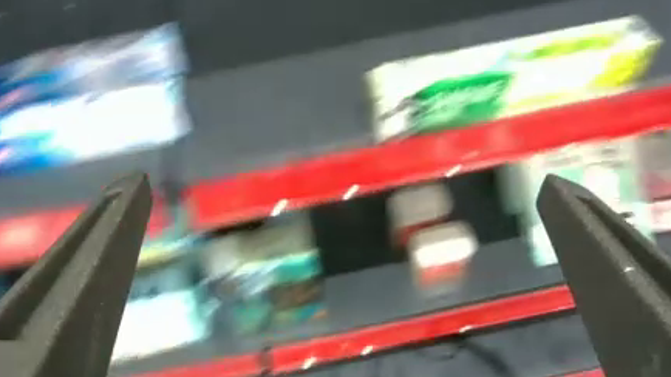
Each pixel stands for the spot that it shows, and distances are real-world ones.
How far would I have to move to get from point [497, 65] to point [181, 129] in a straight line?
274 mm
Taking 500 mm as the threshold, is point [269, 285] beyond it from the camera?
yes
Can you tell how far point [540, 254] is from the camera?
795 mm
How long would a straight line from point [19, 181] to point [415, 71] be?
360 mm
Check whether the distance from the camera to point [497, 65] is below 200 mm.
no
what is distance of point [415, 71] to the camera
417 mm
